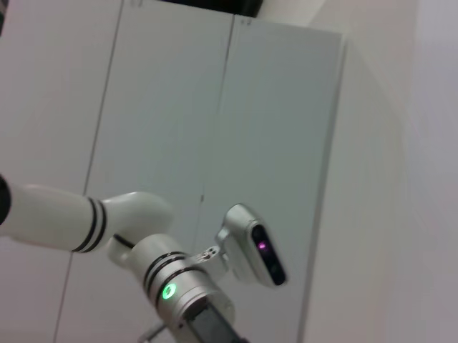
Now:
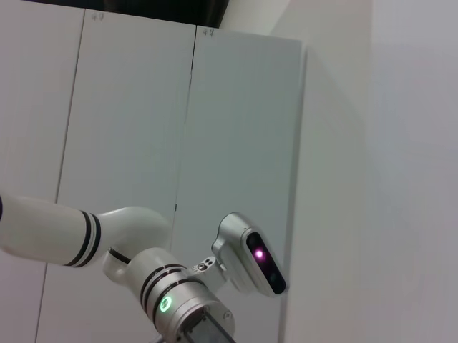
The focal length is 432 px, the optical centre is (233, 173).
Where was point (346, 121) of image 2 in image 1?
[384, 118]
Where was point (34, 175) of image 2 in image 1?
[68, 159]
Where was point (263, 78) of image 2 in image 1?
[299, 71]
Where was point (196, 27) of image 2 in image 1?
[233, 16]
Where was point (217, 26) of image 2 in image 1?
[255, 16]
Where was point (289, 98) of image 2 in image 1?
[325, 91]
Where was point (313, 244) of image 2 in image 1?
[343, 243]
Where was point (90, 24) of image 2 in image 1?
[129, 11]
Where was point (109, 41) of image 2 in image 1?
[146, 29]
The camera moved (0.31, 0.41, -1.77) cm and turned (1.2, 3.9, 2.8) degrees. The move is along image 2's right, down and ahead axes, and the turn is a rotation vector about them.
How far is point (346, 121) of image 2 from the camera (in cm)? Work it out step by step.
Match in image 1: (384, 118)
Lens distortion: small
Without the rotation = (384, 118) rotated by (-1.2, -3.9, -2.8) degrees = (349, 122)
Parallax in x = 349 - 346 = 3 px, too small to triangulate
Depth ~ 113.0 cm
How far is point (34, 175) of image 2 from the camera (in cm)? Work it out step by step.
Match in image 1: (68, 159)
Lens distortion: small
Without the rotation = (68, 159) rotated by (-1.2, -3.9, -2.8) degrees = (33, 177)
Parallax in y = 177 - 175 = 2 px, too small to triangulate
Depth ~ 142.3 cm
